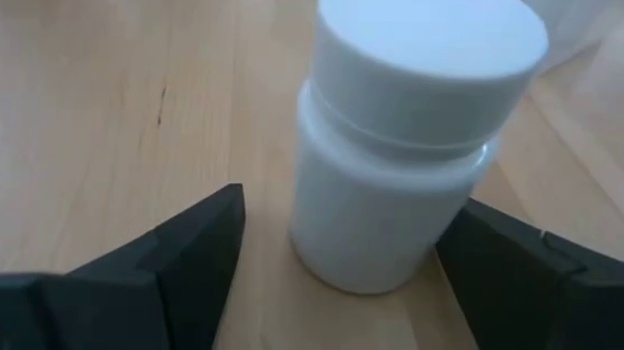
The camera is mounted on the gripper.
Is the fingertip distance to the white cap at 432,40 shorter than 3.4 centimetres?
Nope.
